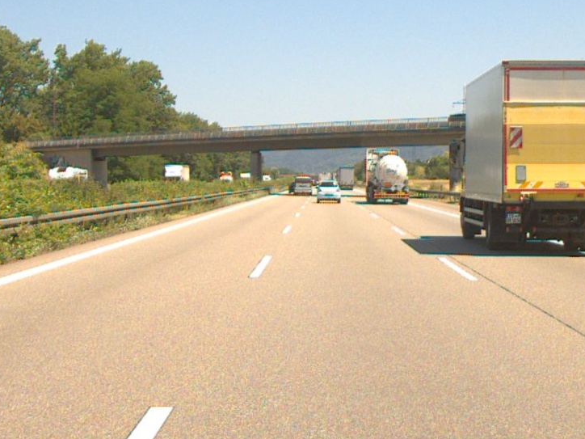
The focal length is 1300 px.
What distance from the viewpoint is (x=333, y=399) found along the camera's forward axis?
9.09 metres

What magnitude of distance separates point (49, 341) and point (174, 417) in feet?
13.5

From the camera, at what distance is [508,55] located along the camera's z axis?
26.5 metres

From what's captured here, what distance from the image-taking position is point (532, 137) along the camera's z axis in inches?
1034

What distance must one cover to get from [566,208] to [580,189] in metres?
3.42

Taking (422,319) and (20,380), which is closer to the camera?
(20,380)

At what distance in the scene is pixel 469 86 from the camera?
3351 cm

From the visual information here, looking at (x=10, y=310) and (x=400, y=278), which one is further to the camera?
(x=400, y=278)

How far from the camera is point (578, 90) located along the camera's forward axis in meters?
26.4

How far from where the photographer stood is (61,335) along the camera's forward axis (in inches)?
505

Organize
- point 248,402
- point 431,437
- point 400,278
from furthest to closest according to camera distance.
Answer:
1. point 400,278
2. point 248,402
3. point 431,437

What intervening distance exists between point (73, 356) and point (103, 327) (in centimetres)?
222

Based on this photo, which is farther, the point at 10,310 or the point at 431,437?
the point at 10,310

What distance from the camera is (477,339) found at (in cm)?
1249

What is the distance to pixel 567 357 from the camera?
37.0 feet

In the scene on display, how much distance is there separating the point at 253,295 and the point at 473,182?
17.1 m

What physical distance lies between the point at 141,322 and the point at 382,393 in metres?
5.05

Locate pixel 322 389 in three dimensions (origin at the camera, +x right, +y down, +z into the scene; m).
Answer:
(0.22, 1.18, 9.60)

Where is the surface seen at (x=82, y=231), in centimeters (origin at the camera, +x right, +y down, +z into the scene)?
(-506, 26, 3178)

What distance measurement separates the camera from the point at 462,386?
31.9ft

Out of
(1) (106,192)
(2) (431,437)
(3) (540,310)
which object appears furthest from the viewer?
(1) (106,192)

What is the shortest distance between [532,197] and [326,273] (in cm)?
657

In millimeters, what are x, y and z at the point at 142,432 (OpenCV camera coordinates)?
(-900, 1220, 7967)
